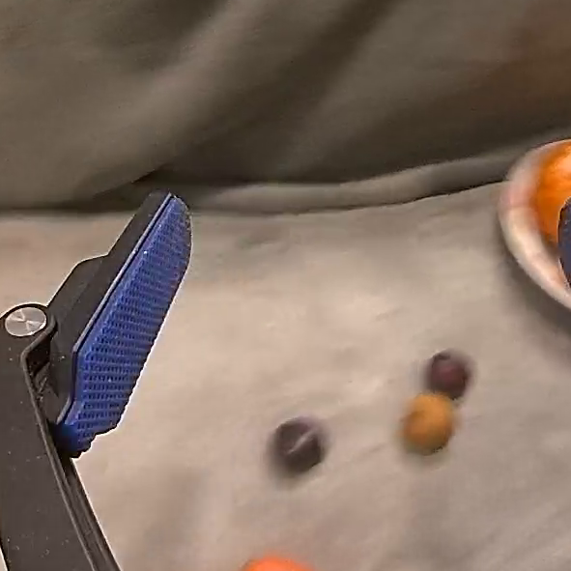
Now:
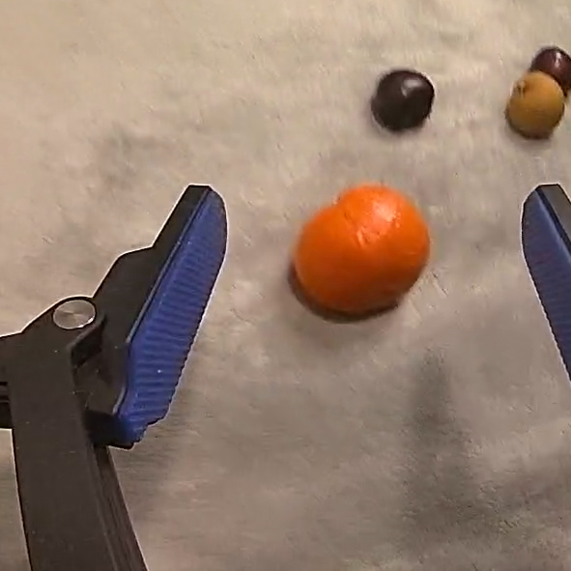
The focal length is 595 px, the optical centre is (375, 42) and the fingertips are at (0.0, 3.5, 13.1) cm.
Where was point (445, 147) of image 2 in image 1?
[343, 482]
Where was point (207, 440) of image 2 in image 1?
out of view
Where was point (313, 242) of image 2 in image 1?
out of view
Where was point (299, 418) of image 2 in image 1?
out of view
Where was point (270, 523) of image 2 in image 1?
out of view
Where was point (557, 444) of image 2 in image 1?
out of view
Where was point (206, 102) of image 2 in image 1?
[125, 469]
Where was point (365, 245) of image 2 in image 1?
out of view
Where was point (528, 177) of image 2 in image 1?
[426, 498]
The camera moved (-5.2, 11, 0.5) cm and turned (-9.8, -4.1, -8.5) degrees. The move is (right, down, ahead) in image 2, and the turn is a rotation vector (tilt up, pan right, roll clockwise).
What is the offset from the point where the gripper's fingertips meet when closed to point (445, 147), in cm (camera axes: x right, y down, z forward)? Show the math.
In image 1: (343, 482)
Lens distortion: too large to triangulate
Depth ≈ 23.3 cm
Right of the camera = (x - centre x) * depth / focal length = (445 - 375) * 23.3 / 595 = 2.7 cm
Down from the camera = (y - centre y) * depth / focal length = (147 - 42) * 23.3 / 595 = 4.1 cm
From the fingertips = (right, down, depth) - fingertips = (2.7, 4.1, 23.3) - (0.0, 3.5, 13.1) = (2.7, 0.6, 10.2) cm
Between the fingers? no
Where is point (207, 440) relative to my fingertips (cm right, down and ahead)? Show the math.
In image 1: out of view, so can't triangulate
Depth ≈ 12.5 cm
Right of the camera ≈ -4.4 cm
Down from the camera ≈ 10.4 cm
From the fingertips = (right, down, depth) - fingertips = (-4.4, 10.4, 12.5) - (0.0, 3.5, 13.1) = (-4.4, 6.9, -0.6) cm
Between the fingers? no
